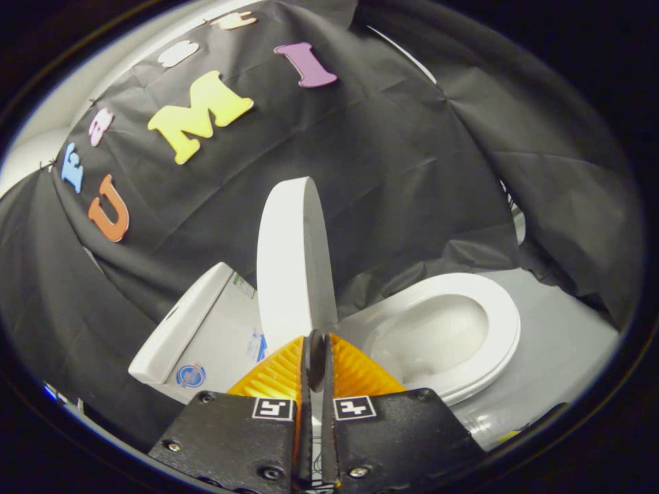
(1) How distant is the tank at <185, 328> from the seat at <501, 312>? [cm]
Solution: 54.9 cm
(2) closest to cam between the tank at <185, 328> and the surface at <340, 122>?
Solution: the tank at <185, 328>
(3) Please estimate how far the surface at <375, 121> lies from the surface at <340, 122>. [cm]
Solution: 14.7 cm
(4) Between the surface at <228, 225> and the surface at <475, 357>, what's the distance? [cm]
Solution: 96.5 cm
